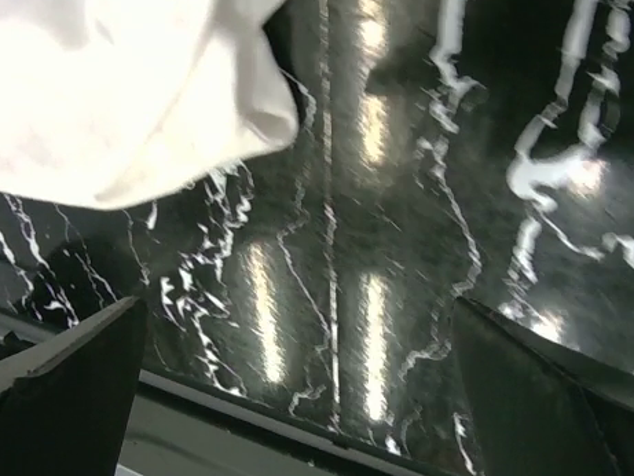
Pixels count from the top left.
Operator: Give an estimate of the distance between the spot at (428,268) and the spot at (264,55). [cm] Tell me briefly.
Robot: roughly 10.2 centimetres
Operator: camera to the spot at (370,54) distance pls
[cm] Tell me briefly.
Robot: About 17.7 centimetres.
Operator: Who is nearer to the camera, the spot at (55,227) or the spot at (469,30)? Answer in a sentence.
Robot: The spot at (469,30) is nearer the lens.
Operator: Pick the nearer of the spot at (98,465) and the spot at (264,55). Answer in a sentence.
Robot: The spot at (98,465) is closer to the camera.
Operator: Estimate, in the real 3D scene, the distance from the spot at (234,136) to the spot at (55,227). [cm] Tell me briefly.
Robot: About 17.7 centimetres.
